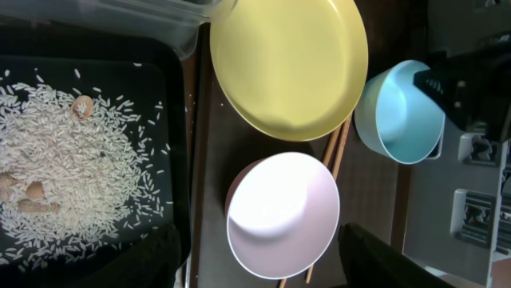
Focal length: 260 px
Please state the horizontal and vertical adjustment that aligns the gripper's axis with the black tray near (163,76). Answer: Move the gripper 8.4 centimeters to the left and 2.5 centimeters up.
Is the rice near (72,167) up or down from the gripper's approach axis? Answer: In gripper coordinates, pointing straight at the rice near (72,167) requires the gripper to move down.
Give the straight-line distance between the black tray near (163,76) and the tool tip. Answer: 18.5 centimeters, roughly.
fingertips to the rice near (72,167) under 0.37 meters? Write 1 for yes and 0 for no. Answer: 1
